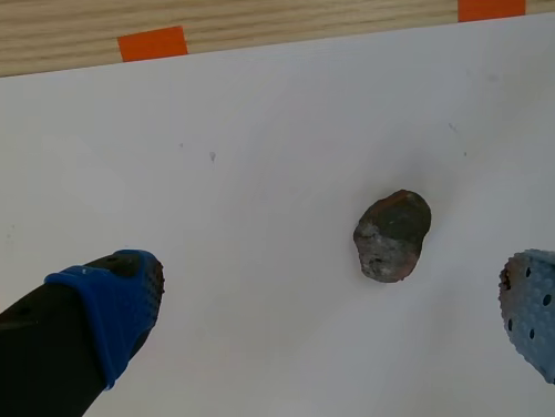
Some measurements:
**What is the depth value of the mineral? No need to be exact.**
~13 centimeters.

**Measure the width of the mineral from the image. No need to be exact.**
~2 centimeters.

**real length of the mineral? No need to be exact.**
~3 centimeters.

